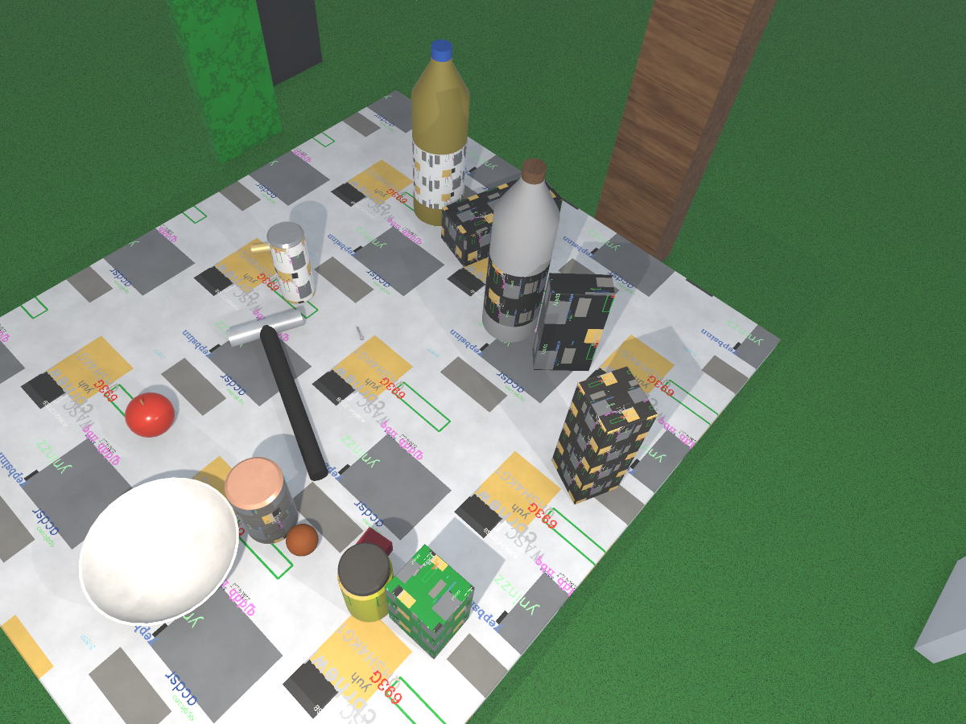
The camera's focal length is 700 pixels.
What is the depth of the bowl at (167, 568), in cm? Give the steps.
Real span: about 17.2 cm
Edge pixels: (128, 491), (189, 611)
Apparent span = sqrt((189 - 128)^2 + (611 - 491)^2) = 135 px
Distance = focal length * real span / apparent span = 700 * 17.2 / 135 = 89.2 cm
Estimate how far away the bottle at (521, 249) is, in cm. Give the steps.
Real span: about 8.2 cm
Edge pixels: (490, 246), (551, 253)
Apparent span = sqrt((551 - 490)^2 + (253 - 246)^2) = 61 px
Distance = focal length * real span / apparent span = 700 * 8.2 / 61 = 94.1 cm
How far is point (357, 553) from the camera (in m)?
0.770
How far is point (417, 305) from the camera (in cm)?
112.2
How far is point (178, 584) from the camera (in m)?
0.852
